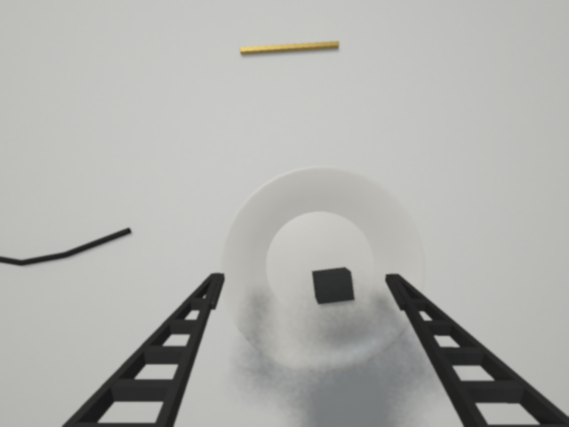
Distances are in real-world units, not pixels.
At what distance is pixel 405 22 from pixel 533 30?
101 mm

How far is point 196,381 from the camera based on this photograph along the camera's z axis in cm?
24.9

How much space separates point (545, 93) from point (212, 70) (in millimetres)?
262

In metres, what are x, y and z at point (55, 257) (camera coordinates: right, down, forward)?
(-0.173, 0.033, 0.246)

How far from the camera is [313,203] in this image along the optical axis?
0.246m

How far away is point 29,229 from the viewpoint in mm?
251

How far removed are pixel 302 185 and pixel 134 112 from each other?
5.64 inches

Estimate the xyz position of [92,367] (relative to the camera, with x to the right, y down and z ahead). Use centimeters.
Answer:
(-14.7, 11.8, 24.9)

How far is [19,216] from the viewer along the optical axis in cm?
25.1

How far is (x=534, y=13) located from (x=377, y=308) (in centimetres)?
26.2

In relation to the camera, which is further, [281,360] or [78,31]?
[78,31]

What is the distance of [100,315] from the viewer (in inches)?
9.85

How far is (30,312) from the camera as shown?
0.820 feet

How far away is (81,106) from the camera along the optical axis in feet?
0.833

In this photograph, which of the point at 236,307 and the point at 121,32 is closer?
the point at 236,307

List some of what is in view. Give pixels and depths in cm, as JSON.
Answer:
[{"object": "block", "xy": [332, 286], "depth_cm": 22.5}]

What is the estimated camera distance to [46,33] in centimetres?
25.5
